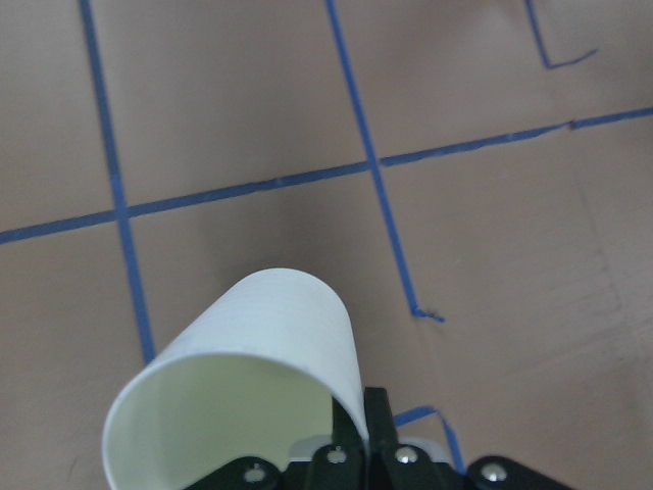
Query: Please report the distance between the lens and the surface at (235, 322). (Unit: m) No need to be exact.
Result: 0.13 m.
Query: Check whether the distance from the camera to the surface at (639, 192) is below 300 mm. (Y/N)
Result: N.
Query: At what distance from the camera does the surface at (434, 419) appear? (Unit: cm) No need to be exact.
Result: 42 cm.
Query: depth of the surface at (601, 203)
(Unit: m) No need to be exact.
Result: 0.49 m.
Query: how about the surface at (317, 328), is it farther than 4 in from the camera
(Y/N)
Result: Y.
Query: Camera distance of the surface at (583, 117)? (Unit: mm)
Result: 496 mm.
